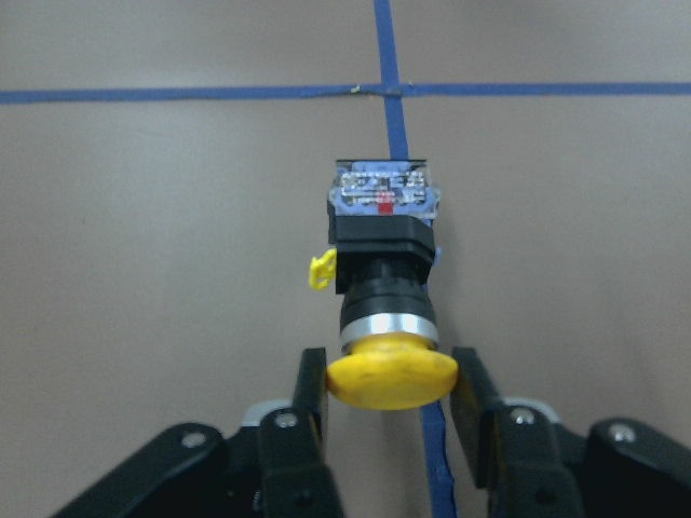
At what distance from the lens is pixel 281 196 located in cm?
24.1

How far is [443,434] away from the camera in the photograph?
18.8cm

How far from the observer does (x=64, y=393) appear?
18.9 cm

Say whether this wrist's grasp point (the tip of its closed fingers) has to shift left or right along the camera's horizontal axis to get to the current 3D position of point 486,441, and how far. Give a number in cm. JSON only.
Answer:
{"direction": "right", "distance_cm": 1.9}

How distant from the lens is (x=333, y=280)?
0.216 meters

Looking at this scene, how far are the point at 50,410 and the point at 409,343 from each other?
0.459 ft

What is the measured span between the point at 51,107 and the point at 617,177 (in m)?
0.295

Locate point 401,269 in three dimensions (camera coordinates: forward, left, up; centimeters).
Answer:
(15.6, -1.5, -0.4)

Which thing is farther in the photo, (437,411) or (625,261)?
(625,261)

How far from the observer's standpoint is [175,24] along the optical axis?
302mm

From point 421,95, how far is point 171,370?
193 mm

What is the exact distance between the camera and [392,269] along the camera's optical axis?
0.156 metres

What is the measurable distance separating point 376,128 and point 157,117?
115mm

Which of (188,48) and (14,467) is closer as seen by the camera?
(14,467)

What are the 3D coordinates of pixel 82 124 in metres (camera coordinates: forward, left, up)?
(0.259, 0.139, 0.068)

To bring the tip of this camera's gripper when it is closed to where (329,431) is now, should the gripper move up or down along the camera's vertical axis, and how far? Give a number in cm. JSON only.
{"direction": "down", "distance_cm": 2.6}

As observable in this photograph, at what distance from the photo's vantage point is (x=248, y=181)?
0.245 meters

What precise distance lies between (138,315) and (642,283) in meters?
0.218

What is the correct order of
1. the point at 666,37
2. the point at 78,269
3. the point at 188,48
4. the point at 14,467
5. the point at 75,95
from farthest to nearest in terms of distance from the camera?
the point at 666,37, the point at 188,48, the point at 75,95, the point at 78,269, the point at 14,467

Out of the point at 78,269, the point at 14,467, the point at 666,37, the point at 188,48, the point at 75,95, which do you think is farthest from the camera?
the point at 666,37

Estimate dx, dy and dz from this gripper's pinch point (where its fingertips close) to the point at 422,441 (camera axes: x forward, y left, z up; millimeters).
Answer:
(27, -14, -29)

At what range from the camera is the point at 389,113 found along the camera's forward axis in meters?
0.273

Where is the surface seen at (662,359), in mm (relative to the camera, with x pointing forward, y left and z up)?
(207, -127, -42)

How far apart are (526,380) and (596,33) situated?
0.782 ft

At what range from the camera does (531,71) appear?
0.970 feet

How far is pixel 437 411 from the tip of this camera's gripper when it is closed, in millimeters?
44

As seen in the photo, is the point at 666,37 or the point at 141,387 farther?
the point at 666,37
